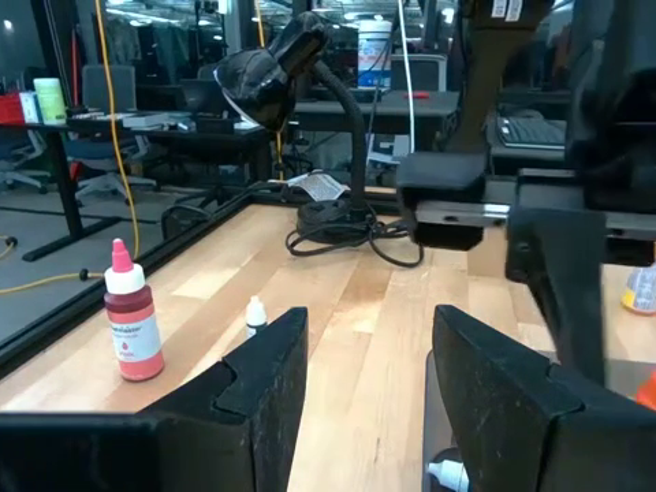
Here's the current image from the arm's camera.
Prompt: Would the black lamp need a longer hook than the small bottle near [129, 305] to pull it in to the camera?
Response: yes

Prompt: Which direction, right or left, is a sideways-moving arm going if it passes over the small bottle near [129, 305] before the black lamp?
Response: right

Prompt: If pixel size alone were used to judge real size, would that method underestimate or overestimate the small bottle near [129, 305] relative to the black lamp?
Response: overestimate

Prompt: If the black lamp had been mistakenly moved to exactly where the small bottle near [129, 305] is, which way would it need to go back in the image, left or right?
Response: right

Prompt: Picture a shutter sliding up over the image from the bottom. Which gets covered first: the black lamp or the small bottle near [129, 305]?
Response: the small bottle

